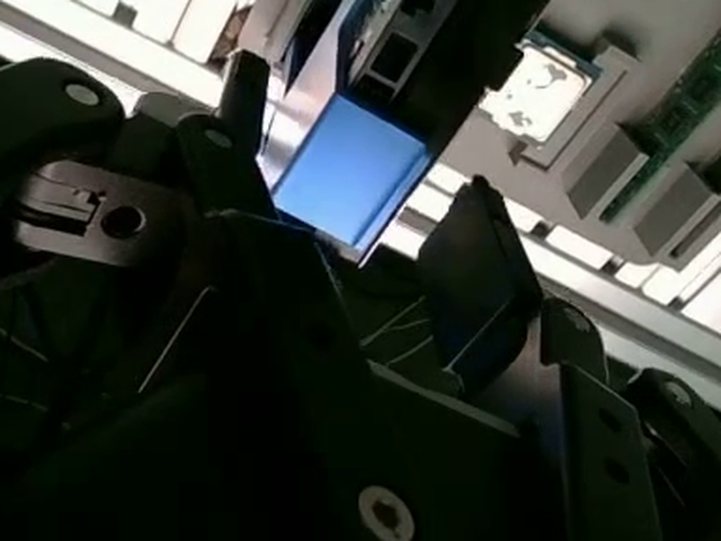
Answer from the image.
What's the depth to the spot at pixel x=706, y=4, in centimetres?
I'd say 28 centimetres.
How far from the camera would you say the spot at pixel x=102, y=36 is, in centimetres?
Maybe 28 centimetres.
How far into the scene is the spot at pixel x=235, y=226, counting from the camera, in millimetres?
Estimated at 92 millimetres.
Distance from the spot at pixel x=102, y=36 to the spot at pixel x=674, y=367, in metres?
About 0.31 metres.
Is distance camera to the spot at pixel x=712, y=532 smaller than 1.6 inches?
No.
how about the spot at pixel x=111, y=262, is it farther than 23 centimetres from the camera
No.
